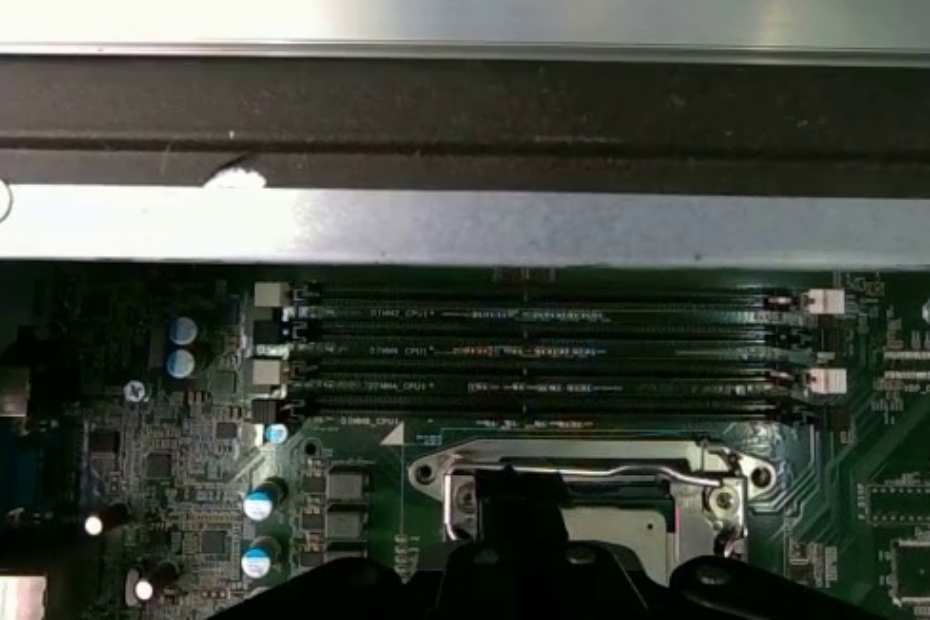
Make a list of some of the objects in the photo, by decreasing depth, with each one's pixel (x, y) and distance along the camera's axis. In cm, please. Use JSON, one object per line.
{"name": "black memory slot", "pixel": [472, 333], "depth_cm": 21.3}
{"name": "black memory slot", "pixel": [409, 348], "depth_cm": 21.2}
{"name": "black memory slot", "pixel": [474, 388], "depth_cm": 21.2}
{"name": "black memory slot", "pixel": [778, 371], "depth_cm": 20.9}
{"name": "black memory slot", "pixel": [312, 404], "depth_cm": 20.6}
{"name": "blue-topped capacitor", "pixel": [181, 331], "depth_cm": 20.6}
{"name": "blue-topped capacitor", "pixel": [181, 362], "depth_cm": 20.4}
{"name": "blue-topped capacitor", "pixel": [265, 499], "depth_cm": 20.1}
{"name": "blue-topped capacitor", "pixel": [261, 558], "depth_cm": 20.0}

